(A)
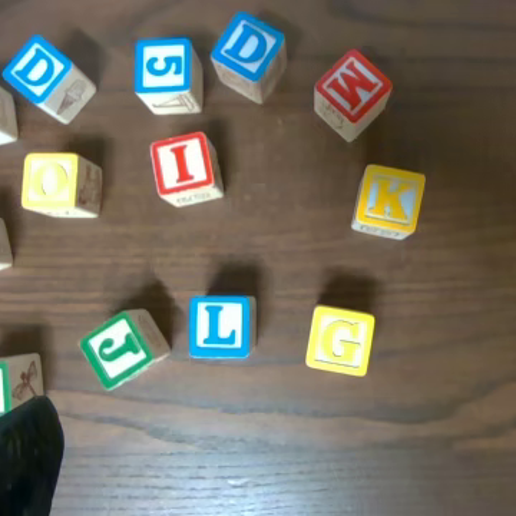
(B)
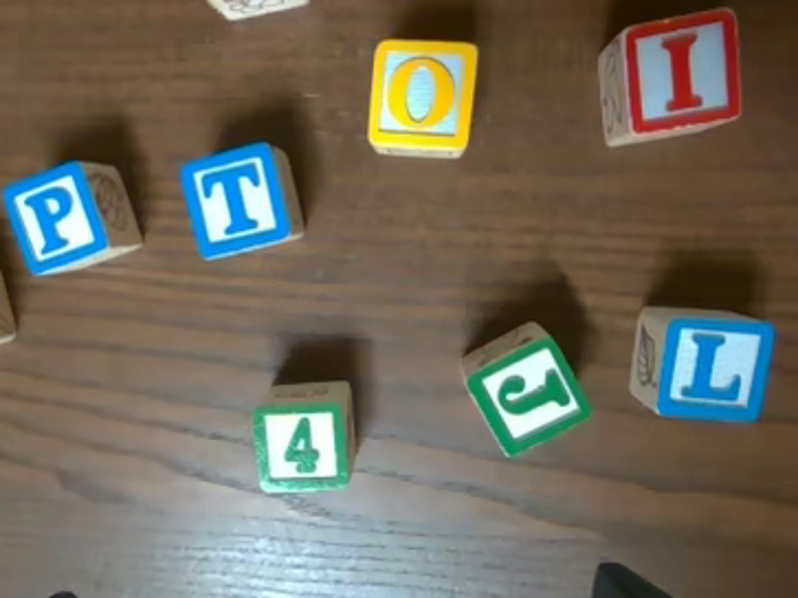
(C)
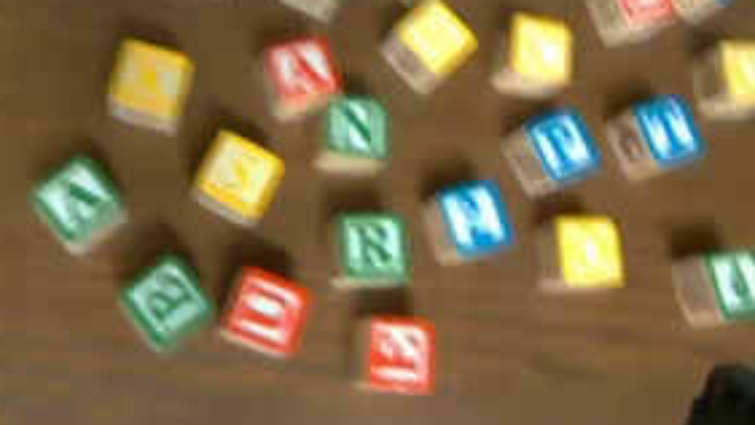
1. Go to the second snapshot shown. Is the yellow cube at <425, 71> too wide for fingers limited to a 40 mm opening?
no
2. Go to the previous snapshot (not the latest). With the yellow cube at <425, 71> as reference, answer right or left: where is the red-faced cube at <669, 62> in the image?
right
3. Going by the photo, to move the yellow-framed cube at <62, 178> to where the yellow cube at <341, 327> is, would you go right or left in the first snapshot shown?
right
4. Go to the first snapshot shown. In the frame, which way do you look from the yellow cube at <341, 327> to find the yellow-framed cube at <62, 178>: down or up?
up
